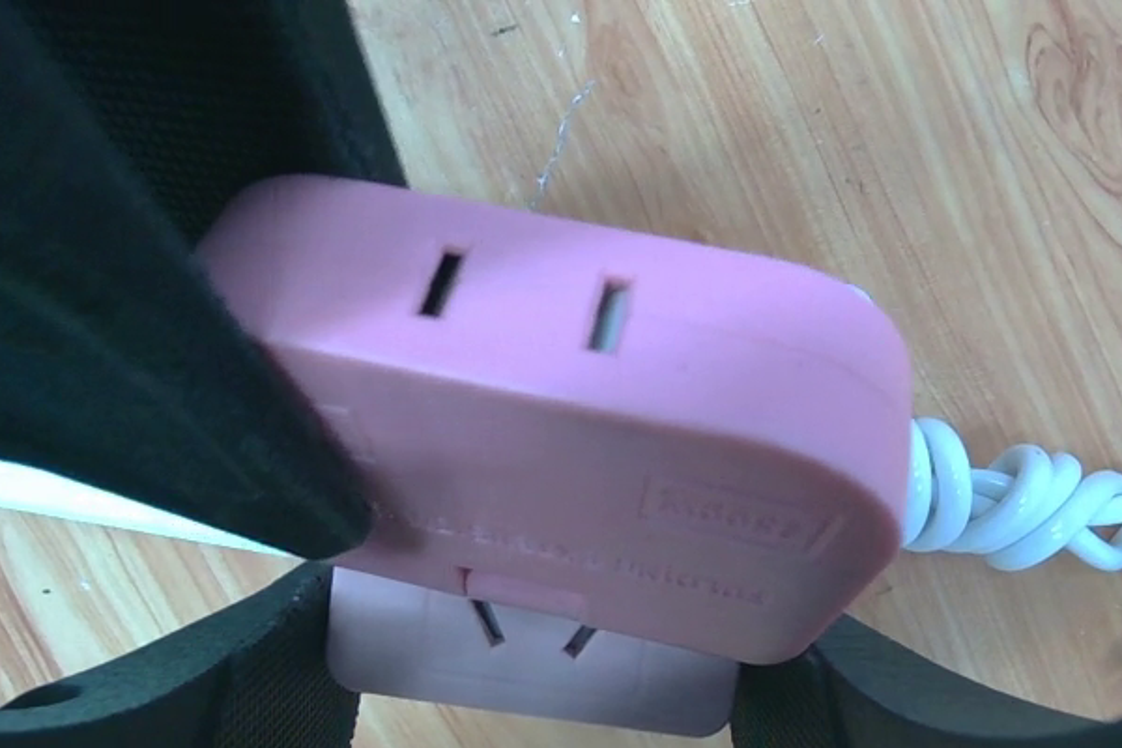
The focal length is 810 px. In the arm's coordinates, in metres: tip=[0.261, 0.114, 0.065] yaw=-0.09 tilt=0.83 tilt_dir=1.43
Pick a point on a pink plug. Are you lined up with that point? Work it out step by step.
Pink plug: pixel (610, 397)
Spot straight below the gripper: (546, 549)
Gap right in the image ≈ 0.003 m
Gap up in the image ≈ 0.026 m
Image right, in the arm's axes = (cos(yaw), sin(yaw)) = (cos(-0.09), sin(-0.09)) = (0.996, -0.090)
Image up, in the arm's axes = (-sin(yaw), cos(yaw)) = (0.090, 0.996)
Move = gap right × image right + gap up × image up = 0.003 × (0.996, -0.090) + 0.026 × (0.090, 0.996) = (0.005, 0.026) m
New position = tip + move = (0.261, 0.114) + (0.005, 0.026) = (0.266, 0.140) m
Length of the move = √(0.005² + 0.026²) = 0.026 m
Lined up (within 0.02 m)? 0.026 ≥ 0.02, so no
